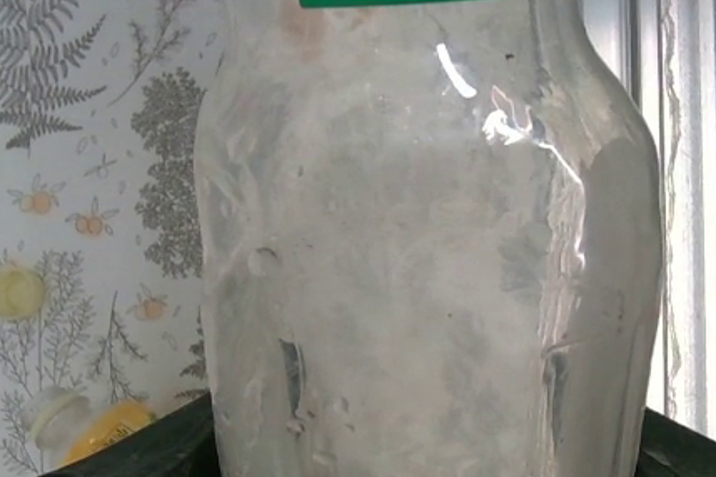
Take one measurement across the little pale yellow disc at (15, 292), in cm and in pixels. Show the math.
True span ≈ 3.1 cm
Endpoints: (15, 266), (15, 319)
Apparent span = 319 - 266 = 53 px
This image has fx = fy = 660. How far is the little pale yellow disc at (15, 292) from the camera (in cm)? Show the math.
Depth = focal length * true span / apparent span = 660 * 3.1 / 53 = 38.6 cm
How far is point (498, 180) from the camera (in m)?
0.067
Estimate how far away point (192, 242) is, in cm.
37.1
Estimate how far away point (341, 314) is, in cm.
7.0
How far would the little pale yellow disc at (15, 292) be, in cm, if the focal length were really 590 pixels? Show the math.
Depth = focal length * true span / apparent span = 590 * 3.1 / 53 = 34.5 cm
